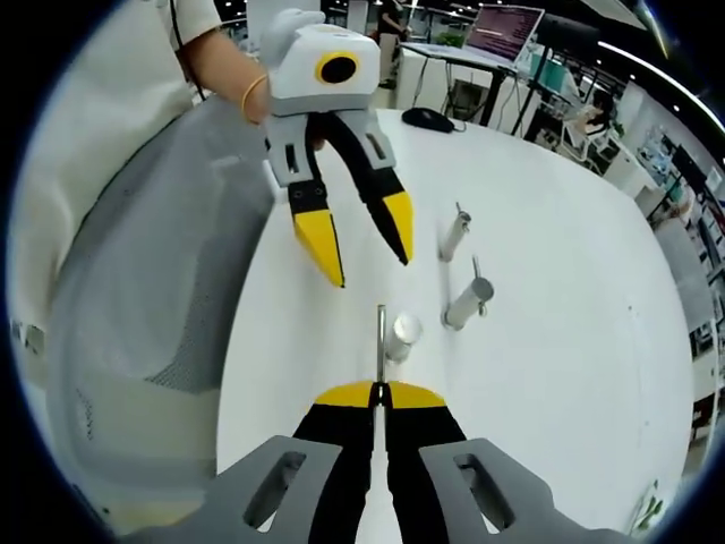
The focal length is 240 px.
What's the camera's distance to point <329, 111>?
A: 0.088 meters
B: 0.144 meters
B: 0.144 meters
What's the distance from my viewpoint to point <529, 439>?
A: 0.155 meters
B: 0.089 meters
A: 0.155 meters
Could you estimate how far point <278, 290> is from the camera?
A: 0.219 meters
B: 0.348 meters
A: 0.219 meters
the depth at point <224, 432>?
A: 0.146 meters
B: 0.320 meters
A: 0.146 meters
Guess how far point <415, 152> is from the lens.
A: 0.779 meters
B: 0.165 meters
C: 0.358 meters
C: 0.358 meters
Quick one: depth of point <193, 244>?
A: 0.202 meters
B: 0.095 meters
A: 0.202 meters
does point <560, 383> exceed 0.1 meters in distance from the camera
A: No
B: Yes
B: Yes
What is the Euclidean distance between point <415, 152> and point <529, 439>?
A: 0.290 meters
B: 0.424 meters
C: 0.199 meters
D: 0.618 meters
B: 0.424 meters
